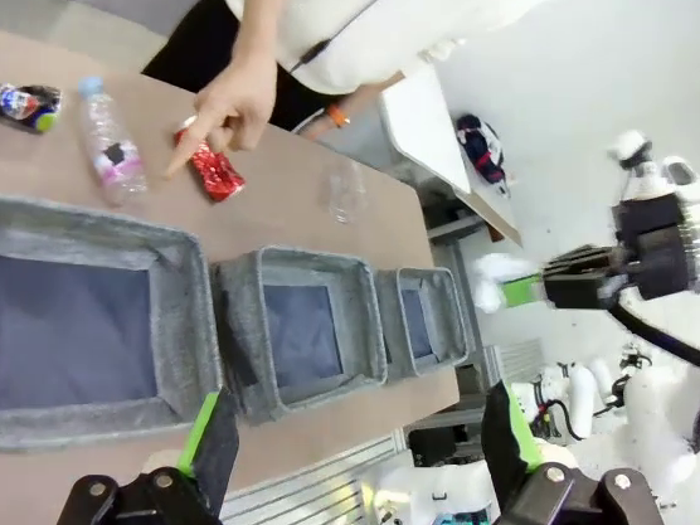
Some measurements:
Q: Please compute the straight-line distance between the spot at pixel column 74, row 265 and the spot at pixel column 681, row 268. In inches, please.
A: It's about 23.7 in.
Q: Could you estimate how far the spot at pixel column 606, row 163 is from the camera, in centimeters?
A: Depth: 328.5 cm.
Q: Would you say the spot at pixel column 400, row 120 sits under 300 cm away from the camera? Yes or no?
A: Yes.
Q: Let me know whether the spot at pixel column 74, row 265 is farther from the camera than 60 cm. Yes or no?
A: No.
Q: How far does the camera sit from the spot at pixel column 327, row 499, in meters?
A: 0.856 m.
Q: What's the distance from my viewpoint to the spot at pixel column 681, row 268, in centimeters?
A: Somewhere near 31.7 cm.
